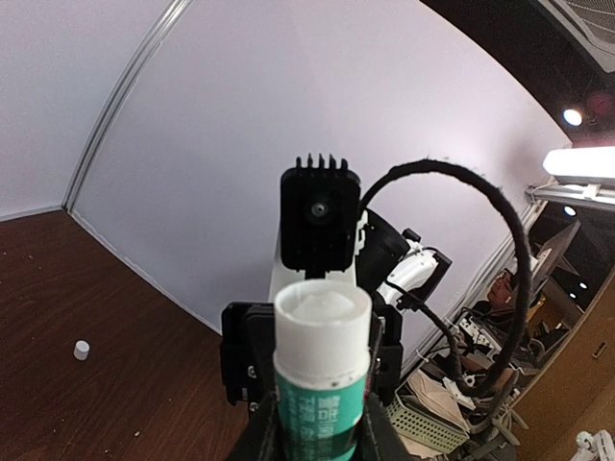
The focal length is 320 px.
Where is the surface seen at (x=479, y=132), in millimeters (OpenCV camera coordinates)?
(386, -255, 669)

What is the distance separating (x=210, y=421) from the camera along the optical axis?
0.481 metres

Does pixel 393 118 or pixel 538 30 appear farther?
pixel 538 30

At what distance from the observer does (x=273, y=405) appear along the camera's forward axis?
0.074 meters

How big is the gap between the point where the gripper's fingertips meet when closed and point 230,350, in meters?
0.094

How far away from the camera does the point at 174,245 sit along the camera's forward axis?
2.461 feet

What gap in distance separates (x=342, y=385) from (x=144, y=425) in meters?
0.483

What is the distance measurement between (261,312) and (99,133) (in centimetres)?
81.5

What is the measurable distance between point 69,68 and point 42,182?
0.288 meters

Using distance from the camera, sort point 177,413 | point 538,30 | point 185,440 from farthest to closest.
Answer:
point 538,30 > point 177,413 > point 185,440

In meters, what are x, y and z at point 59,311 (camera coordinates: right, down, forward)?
(-0.454, 0.126, 0.439)

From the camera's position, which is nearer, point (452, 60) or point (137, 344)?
point (137, 344)

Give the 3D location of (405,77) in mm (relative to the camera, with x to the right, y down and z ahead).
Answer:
(203, -371, 657)

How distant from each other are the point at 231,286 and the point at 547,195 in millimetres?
783

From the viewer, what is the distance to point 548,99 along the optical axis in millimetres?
2156

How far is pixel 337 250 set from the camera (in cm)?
15.2

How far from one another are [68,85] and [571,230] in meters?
1.104

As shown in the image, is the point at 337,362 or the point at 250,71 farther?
the point at 250,71

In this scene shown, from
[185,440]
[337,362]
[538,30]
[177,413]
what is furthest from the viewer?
[538,30]

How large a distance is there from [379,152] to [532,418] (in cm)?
268.5

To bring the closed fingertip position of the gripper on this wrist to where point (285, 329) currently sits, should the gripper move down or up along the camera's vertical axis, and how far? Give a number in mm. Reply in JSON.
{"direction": "up", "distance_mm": 35}

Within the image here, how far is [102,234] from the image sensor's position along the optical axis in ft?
2.475

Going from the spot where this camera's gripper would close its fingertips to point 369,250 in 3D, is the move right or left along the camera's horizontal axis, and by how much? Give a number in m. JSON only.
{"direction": "right", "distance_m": 0.040}

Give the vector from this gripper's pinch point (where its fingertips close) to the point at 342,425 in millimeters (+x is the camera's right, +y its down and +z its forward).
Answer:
(5, -8, -24)

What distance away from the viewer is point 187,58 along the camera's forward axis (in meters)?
0.666

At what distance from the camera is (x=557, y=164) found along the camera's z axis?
1.732ft

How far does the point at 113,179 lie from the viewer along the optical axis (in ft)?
2.382
